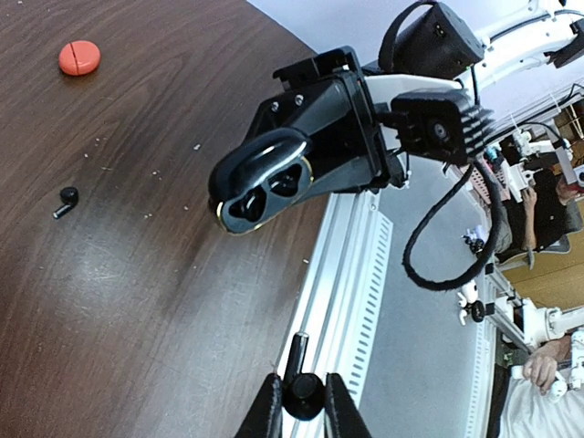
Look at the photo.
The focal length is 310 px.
Prompt: What depth does the camera see the surface at x=358, y=46 at?
A) 200 mm
B) 938 mm
C) 561 mm
D) 335 mm
Response: C

Prompt: How far is the surface at x=358, y=46 from the surface at x=172, y=179?
A) 170 mm
B) 494 mm
C) 290 mm
D) 842 mm
Response: B

Prompt: Guess how far the surface at x=418, y=48 is from the lens.
A) 284 mm
B) 660 mm
C) 433 mm
D) 186 mm
Response: D

Prompt: What's the camera's distance to the surface at x=57, y=193?
A) 221 mm
B) 886 mm
C) 1773 mm
D) 442 mm
Response: A

